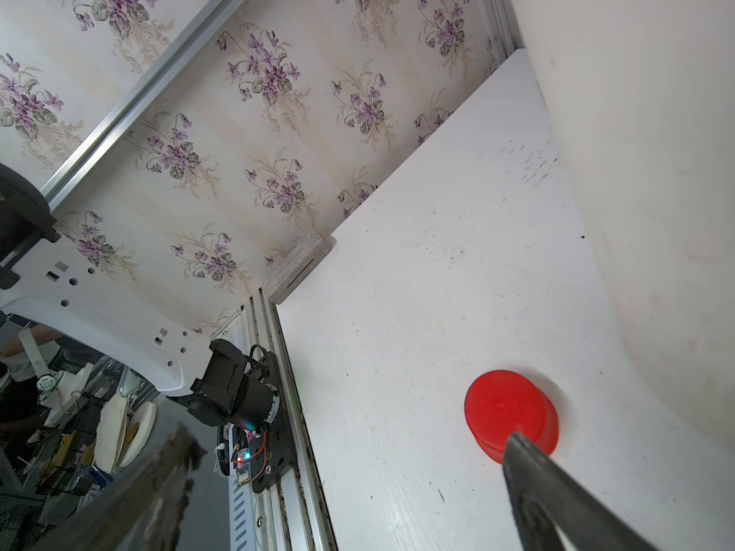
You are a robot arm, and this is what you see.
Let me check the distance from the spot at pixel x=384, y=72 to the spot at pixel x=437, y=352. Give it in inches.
About 20.9 inches apart.
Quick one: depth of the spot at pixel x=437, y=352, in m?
Close to 0.370 metres.
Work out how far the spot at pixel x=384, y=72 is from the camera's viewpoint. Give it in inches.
Around 24.6 inches.
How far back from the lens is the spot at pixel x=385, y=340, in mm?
421 millimetres or so.
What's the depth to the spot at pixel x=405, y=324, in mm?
Looks like 418 millimetres.
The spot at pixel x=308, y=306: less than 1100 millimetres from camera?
yes
